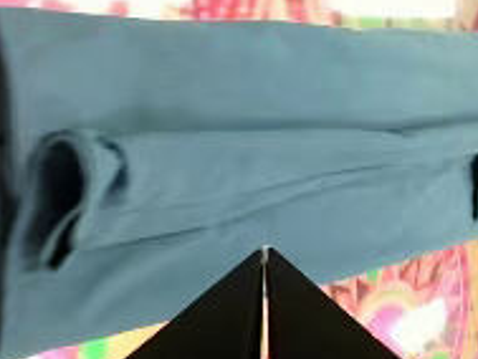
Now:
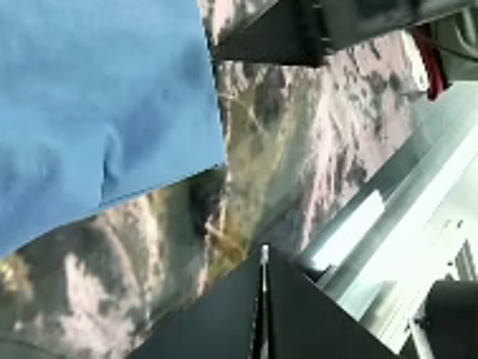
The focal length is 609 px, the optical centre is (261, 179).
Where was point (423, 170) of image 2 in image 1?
out of view
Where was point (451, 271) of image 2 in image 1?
out of view
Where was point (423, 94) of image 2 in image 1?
out of view
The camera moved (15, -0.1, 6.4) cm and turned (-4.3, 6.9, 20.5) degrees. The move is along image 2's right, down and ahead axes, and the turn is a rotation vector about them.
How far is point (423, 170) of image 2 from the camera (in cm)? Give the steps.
Same point in image 1: out of view, so can't triangulate
Estimated depth ≈ 87.8 cm
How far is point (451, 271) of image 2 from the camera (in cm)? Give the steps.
Same point in image 1: out of view, so can't triangulate
Estimated depth ≈ 86.6 cm
